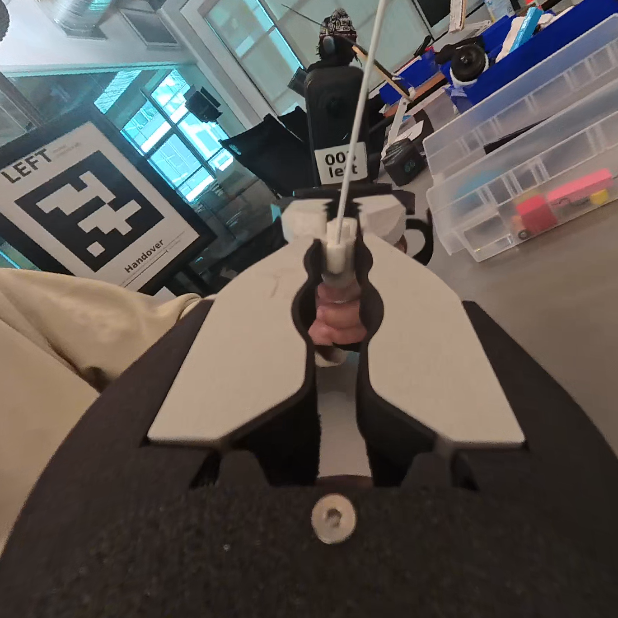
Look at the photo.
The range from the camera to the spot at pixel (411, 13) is 3.94 metres.
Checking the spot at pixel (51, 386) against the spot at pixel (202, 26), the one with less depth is the spot at pixel (51, 386).
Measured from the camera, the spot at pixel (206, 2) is 4.23 metres away.
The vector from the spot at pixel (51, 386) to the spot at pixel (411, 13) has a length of 5.36 metres.
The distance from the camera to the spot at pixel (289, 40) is 4.41 metres.
